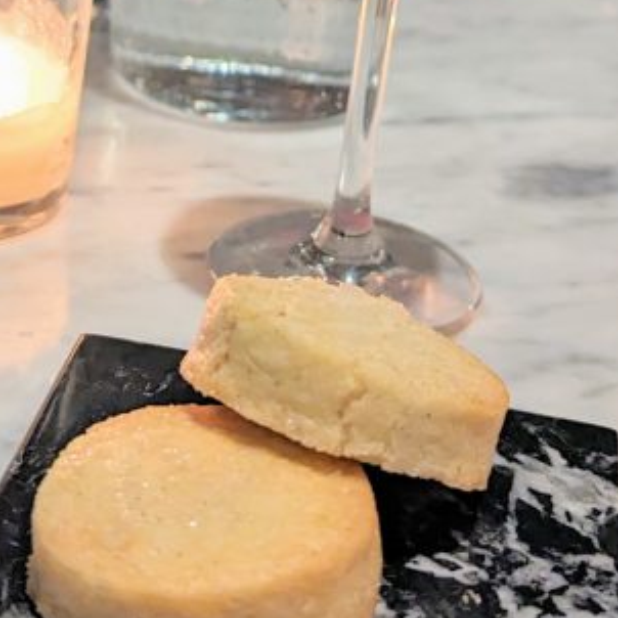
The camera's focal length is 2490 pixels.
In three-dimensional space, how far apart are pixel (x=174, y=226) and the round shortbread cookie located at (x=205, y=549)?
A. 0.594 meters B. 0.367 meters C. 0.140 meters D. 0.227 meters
C
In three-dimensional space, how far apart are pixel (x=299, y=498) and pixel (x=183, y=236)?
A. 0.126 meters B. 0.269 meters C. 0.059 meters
A
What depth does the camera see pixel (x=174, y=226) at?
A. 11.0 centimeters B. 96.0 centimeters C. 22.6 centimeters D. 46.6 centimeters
D
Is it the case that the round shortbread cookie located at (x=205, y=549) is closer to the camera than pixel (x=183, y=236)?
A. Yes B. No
A
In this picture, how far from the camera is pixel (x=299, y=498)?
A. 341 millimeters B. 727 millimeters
A
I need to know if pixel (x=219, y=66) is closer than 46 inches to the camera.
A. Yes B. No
A
